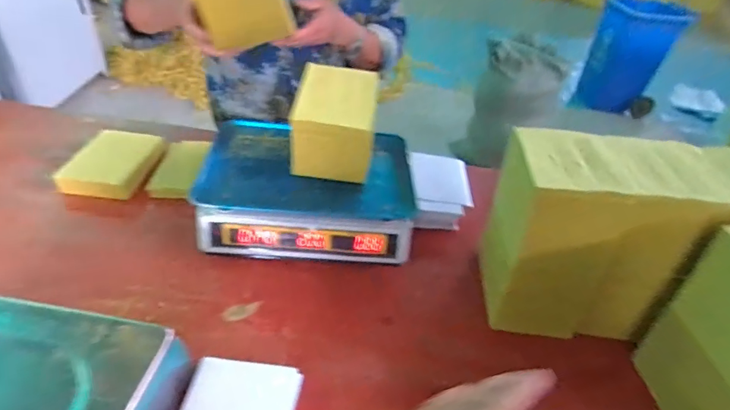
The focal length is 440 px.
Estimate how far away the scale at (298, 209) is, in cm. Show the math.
Edge pixels: (190, 189), (415, 210)
Actual size ~ 37.9 cm
Size in the image = sqrt((415 - 190)**2 + (210 - 189)**2) = 226 px
Distance = focal length * actual size / size in the image = 440 * 37.9 / 226 = 73.8 cm
